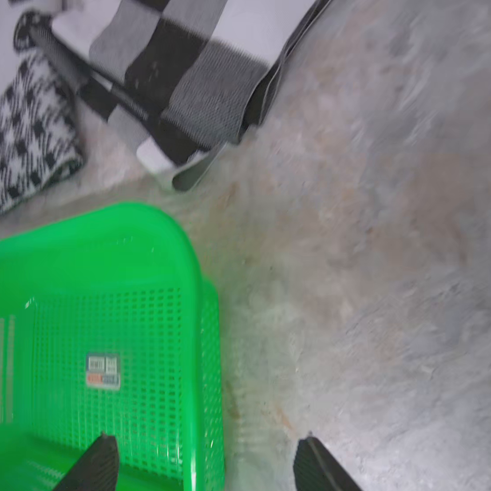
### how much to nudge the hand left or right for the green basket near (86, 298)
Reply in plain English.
That's 149 mm to the left.

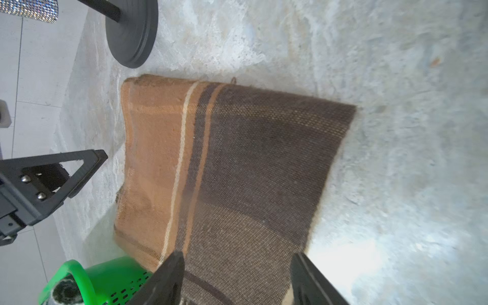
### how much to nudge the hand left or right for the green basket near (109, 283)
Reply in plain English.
That's 181 mm to the left.

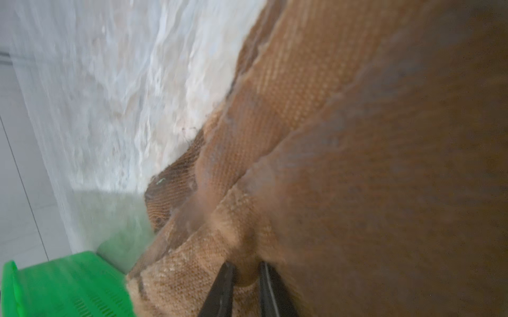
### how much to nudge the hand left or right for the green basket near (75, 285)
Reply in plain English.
That's 249 mm to the left.

